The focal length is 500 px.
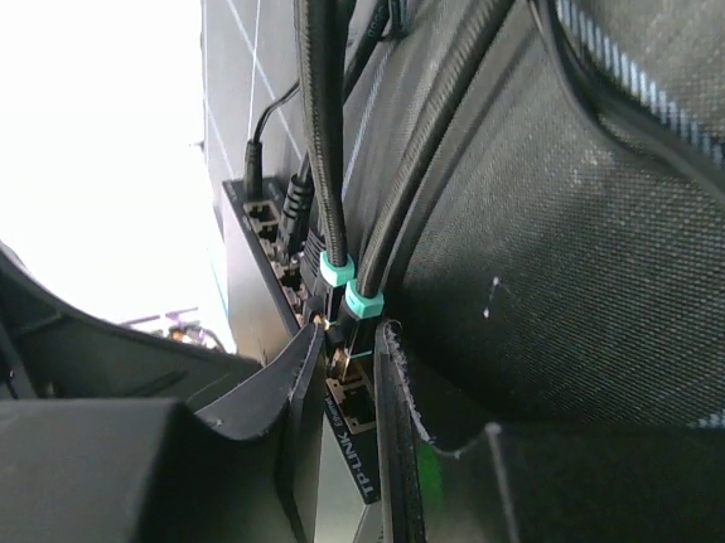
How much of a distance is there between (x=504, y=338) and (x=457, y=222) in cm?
2.7

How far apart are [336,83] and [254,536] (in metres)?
0.085

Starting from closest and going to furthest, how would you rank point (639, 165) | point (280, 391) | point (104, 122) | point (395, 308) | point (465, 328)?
point (639, 165) → point (280, 391) → point (465, 328) → point (395, 308) → point (104, 122)

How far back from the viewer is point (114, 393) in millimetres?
184

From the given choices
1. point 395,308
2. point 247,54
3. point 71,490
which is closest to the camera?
point 71,490

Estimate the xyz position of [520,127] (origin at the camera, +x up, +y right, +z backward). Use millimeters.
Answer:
(26, 28, -88)

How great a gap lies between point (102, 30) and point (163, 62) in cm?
4.8

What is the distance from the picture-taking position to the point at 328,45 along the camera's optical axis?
9.9 centimetres

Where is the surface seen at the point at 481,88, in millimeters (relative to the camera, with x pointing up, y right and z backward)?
(35, 23, -95)

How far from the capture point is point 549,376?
9.3 cm

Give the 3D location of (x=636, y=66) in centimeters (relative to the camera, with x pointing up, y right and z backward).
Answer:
(2.8, 3.7, -6.6)

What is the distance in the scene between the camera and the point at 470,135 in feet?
0.328

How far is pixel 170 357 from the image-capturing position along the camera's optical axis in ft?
0.641

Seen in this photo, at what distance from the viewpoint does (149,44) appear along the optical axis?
373 mm

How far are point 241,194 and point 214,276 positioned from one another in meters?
0.290

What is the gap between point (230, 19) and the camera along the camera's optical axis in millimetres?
257

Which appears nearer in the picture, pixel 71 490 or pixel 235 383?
pixel 71 490

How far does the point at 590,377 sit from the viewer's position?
0.276ft

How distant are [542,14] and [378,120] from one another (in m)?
0.063

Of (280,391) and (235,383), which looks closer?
(280,391)

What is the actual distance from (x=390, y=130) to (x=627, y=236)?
0.238 feet

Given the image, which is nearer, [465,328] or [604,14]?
[604,14]

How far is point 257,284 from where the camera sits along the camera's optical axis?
0.657ft
